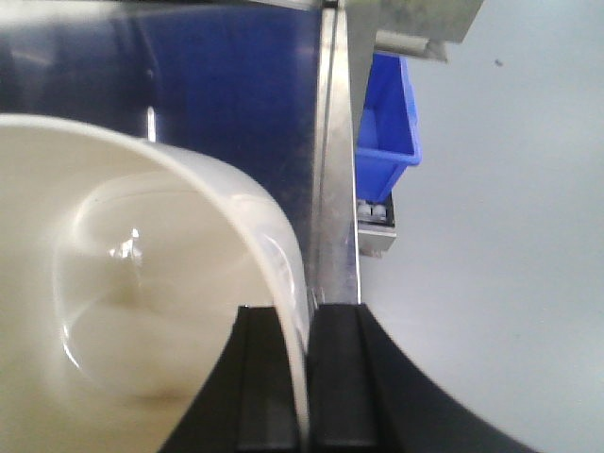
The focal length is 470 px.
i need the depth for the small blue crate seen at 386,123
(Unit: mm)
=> 1133 mm.
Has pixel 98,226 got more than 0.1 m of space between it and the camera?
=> Yes.
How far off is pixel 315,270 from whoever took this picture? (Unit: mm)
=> 336 mm.
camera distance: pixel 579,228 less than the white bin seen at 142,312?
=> No.
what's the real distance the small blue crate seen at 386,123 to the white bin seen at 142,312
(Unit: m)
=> 1.023 m.
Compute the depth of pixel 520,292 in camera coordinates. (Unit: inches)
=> 46.8 in.
